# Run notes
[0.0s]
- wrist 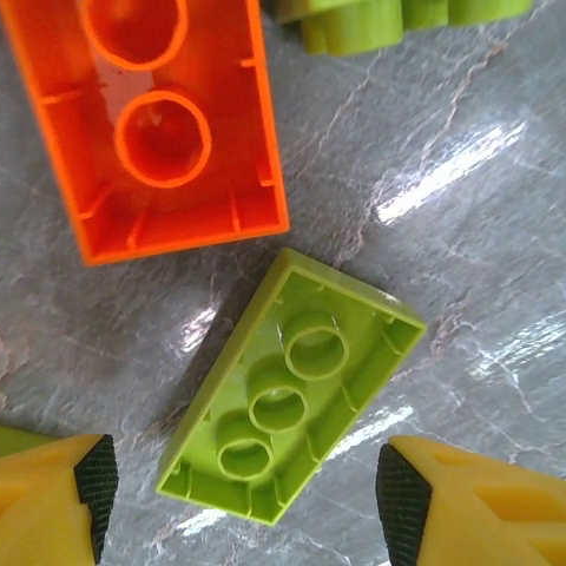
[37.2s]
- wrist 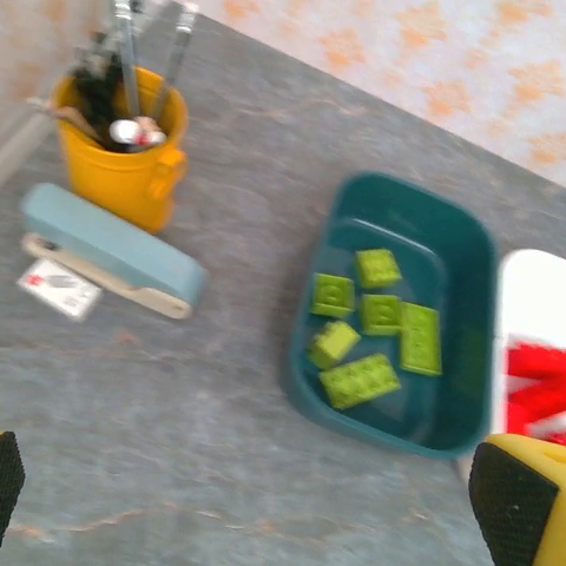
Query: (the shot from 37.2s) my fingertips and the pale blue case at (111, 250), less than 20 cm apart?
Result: no
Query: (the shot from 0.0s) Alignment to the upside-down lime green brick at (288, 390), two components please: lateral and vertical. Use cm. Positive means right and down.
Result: 0.9, -1.0
